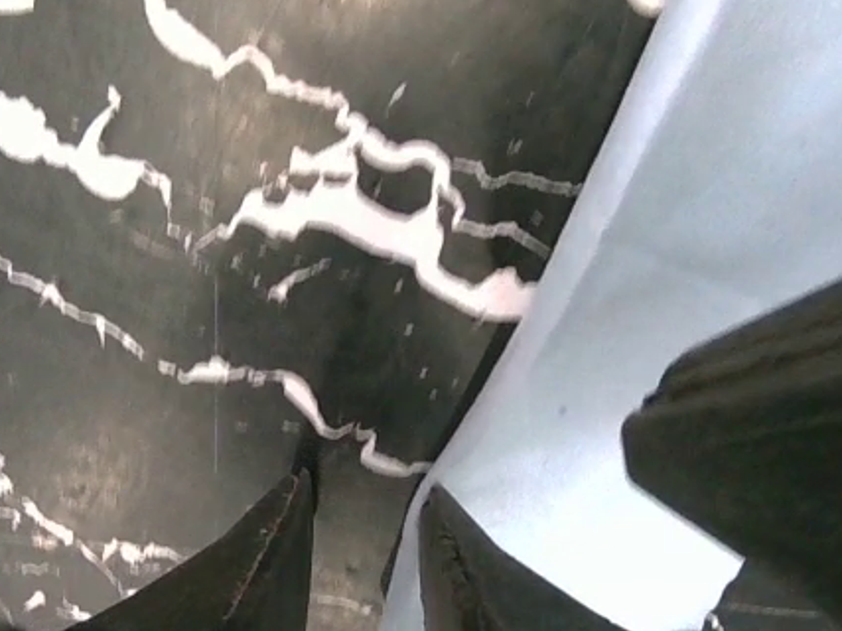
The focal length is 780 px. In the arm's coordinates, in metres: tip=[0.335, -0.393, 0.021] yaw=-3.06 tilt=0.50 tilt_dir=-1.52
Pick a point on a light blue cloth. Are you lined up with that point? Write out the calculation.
Light blue cloth: at (811, 119)
Going straight down, the gripper lands at: (356, 492)
Offset right in the image ≈ 0.074 m
Offset up in the image ≈ 0.069 m
Image right, in the arm's axes = (cos(yaw), sin(yaw)) = (cos(-3.06), sin(-3.06)) = (-0.997, -0.082)
Image up, in the arm's axes = (-sin(yaw), cos(yaw)) = (0.082, -0.997)
Move = offset right × image right + offset up × image up = 0.074 × (-0.997, -0.082) + 0.069 × (0.082, -0.997) = (-0.068, -0.075) m
New position = tip + move = (0.335, -0.393) + (-0.068, -0.075) = (0.267, -0.468) m
Distance to move = √((-0.068)² + (-0.075)²) = 0.101 m
Lined up (within 0.02 m)? 0.101 ≥ 0.02, so no
